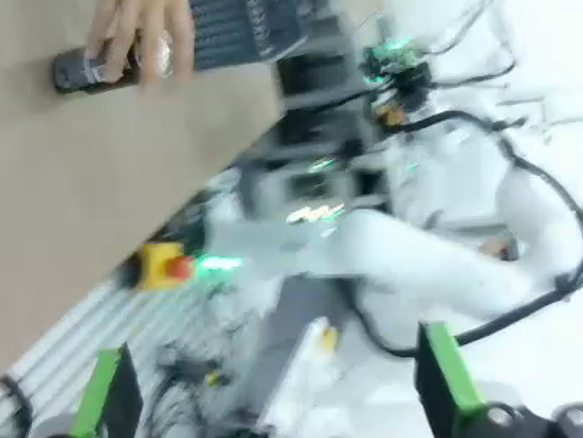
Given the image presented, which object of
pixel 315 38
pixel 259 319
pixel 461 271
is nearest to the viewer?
pixel 461 271

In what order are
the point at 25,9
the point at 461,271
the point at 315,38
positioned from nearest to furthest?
the point at 25,9
the point at 461,271
the point at 315,38

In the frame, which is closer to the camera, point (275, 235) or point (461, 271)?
point (461, 271)

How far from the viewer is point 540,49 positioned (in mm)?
3650

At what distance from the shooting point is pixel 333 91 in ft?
8.162

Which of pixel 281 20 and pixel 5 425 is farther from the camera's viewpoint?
pixel 281 20

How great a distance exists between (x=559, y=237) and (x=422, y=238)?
0.798ft

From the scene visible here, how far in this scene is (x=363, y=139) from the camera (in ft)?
8.968

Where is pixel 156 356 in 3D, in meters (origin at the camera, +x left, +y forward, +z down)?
(0.240, 0.901, 0.251)

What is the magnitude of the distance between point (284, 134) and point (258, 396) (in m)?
1.901

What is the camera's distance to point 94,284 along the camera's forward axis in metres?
0.584

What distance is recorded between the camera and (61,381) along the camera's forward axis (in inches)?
27.15

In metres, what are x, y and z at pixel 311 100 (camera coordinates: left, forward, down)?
(-0.103, 2.525, -0.582)

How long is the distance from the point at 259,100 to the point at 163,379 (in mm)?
571

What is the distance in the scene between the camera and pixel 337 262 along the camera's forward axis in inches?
36.53

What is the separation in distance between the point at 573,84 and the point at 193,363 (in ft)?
12.719

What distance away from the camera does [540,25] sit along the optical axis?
3561 mm

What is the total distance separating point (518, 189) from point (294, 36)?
20.34 inches

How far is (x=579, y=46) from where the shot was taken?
3507 mm

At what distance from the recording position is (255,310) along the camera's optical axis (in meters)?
1.283

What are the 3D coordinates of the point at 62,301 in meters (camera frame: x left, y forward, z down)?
(0.251, 0.536, 0.095)

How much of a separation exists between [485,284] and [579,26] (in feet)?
11.800

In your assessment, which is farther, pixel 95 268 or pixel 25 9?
pixel 95 268
